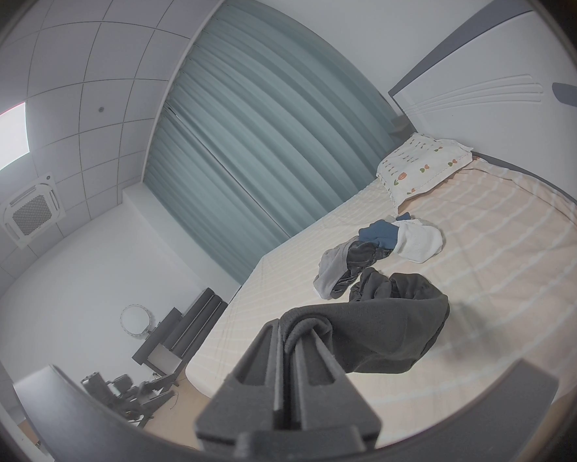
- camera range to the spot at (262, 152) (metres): 1.70
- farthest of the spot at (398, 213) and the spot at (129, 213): spot at (129, 213)
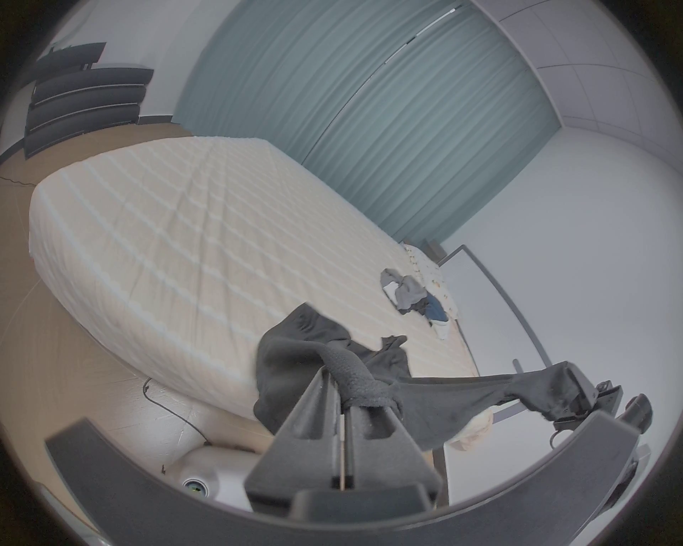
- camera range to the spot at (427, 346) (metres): 0.75
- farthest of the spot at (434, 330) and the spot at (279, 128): spot at (279, 128)
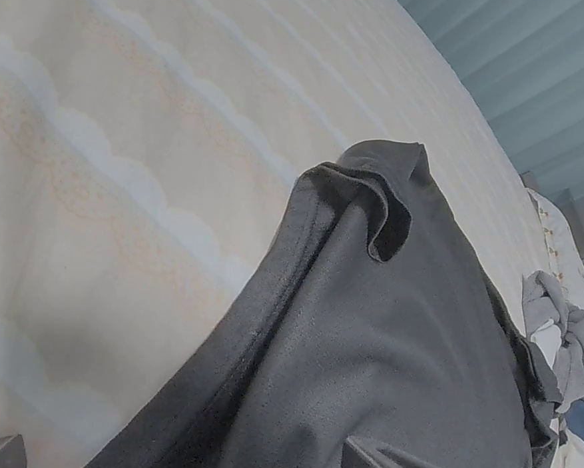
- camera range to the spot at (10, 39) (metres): 0.10
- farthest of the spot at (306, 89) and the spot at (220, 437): spot at (306, 89)
